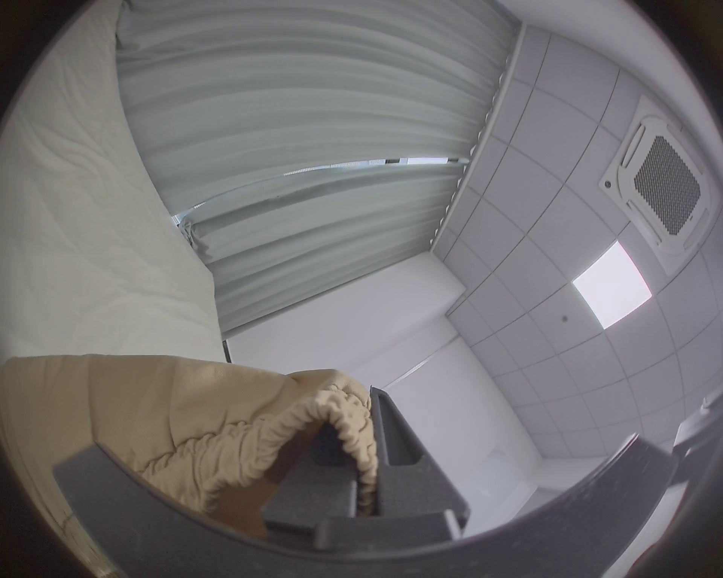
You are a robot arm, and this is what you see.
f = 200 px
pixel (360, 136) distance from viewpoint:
104 centimetres
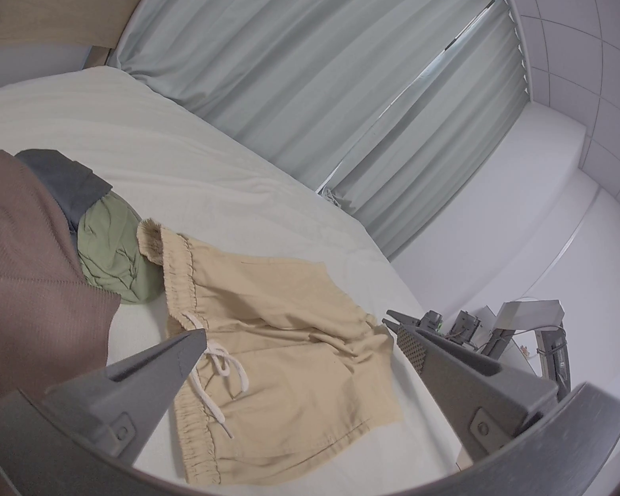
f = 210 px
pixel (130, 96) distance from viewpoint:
43 centimetres
